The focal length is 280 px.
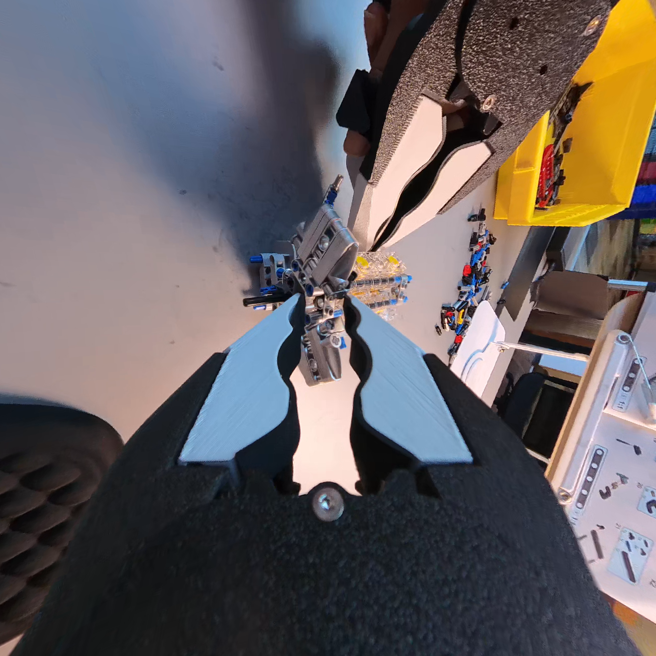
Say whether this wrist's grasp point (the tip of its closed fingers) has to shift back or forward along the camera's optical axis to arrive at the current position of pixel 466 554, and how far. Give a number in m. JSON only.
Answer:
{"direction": "back", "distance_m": 0.107}

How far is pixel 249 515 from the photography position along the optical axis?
1.97 inches

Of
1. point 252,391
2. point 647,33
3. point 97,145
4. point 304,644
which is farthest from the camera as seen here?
point 647,33

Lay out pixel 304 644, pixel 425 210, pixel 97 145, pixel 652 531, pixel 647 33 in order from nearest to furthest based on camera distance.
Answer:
1. pixel 304 644
2. pixel 97 145
3. pixel 425 210
4. pixel 652 531
5. pixel 647 33

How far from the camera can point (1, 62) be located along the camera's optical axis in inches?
4.32

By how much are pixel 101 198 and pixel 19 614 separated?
21.3 centimetres

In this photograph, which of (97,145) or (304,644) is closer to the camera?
(304,644)

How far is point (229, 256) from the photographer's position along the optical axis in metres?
0.182

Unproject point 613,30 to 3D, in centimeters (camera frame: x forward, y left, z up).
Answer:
(32.4, -33.7, 35.1)

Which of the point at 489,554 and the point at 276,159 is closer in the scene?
the point at 489,554

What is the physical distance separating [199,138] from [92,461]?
0.187m

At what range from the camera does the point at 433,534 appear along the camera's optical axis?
0.048 metres

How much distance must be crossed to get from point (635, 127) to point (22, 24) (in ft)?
2.346

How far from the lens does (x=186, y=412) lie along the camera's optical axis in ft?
0.243

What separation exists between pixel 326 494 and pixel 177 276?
15.7 centimetres

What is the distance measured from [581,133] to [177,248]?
2.229 ft

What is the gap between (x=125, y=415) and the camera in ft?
0.544

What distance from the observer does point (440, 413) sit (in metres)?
0.074

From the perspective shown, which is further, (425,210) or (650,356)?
(650,356)

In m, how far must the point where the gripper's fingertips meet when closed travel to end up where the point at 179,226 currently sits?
0.098

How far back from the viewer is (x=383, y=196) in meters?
0.152

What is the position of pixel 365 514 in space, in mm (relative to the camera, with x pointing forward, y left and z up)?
(51, -7, -34)

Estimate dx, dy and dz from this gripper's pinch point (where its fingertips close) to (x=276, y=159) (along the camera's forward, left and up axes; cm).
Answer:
(3.4, 3.5, 10.0)

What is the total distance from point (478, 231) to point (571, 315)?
2.532m

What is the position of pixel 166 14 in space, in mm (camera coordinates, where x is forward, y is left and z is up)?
(136, 80, 155)

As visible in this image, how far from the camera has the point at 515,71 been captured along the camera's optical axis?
117 millimetres

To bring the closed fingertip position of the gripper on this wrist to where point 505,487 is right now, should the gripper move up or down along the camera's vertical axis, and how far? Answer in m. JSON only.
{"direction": "down", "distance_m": 0.048}
